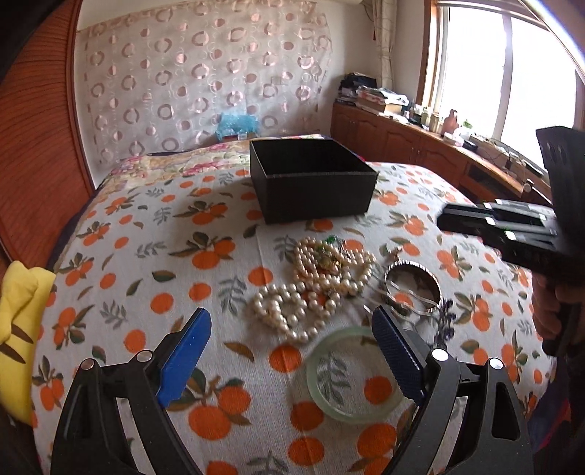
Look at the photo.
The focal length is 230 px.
Estimate how far from the lens the point at (296, 344) is. I need it in millimetres. Leave out the unit. 147
Depth-wise, the point at (401, 98) or the point at (248, 258): which comes first? point at (248, 258)
What distance separates the point at (278, 98) from the camera? I need it in millimetres. Leave out the unit. 1749
